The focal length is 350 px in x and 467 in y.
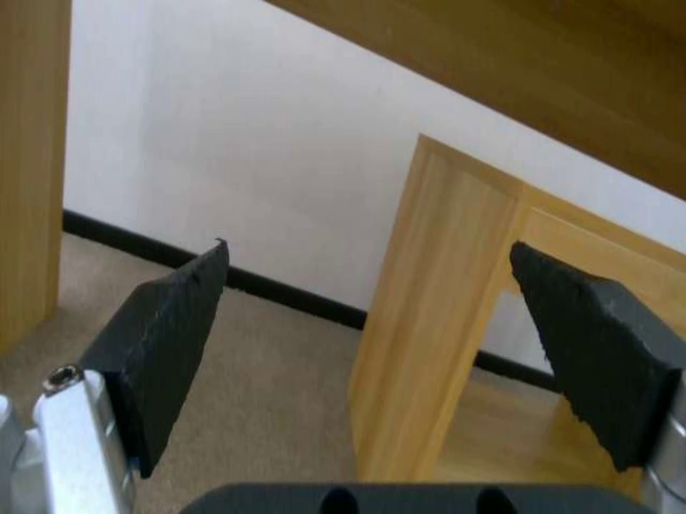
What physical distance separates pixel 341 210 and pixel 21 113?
69.2 cm

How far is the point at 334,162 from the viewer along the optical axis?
983 millimetres

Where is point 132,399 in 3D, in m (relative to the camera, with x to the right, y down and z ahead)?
(-0.043, 0.022, 0.069)

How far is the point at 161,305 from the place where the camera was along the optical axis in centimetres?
8.3

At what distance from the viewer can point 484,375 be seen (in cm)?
114.8

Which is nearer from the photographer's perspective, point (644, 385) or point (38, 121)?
point (644, 385)

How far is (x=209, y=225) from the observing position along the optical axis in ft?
3.328

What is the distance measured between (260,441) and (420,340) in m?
0.358

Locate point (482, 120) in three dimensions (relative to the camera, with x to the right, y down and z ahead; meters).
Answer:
(0.383, -0.279, 0.966)

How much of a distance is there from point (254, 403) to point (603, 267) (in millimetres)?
635

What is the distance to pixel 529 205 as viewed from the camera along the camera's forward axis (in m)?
0.357

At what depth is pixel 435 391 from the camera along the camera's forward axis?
0.455 metres

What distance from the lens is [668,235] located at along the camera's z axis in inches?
42.43

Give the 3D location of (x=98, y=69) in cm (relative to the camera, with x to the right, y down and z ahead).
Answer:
(-63.1, -35.5, 89.0)

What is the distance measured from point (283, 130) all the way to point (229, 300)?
1.270 ft

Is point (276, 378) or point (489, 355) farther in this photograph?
point (489, 355)

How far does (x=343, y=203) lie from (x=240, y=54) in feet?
1.314

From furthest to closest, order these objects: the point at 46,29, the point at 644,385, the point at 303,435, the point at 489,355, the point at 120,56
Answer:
the point at 489,355, the point at 120,56, the point at 303,435, the point at 46,29, the point at 644,385

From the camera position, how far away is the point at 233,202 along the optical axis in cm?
100.0

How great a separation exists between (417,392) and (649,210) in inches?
40.24

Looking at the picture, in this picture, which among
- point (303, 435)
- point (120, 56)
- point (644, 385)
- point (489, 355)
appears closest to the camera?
point (644, 385)

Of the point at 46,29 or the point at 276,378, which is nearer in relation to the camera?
the point at 46,29

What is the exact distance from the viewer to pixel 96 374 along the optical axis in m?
0.069
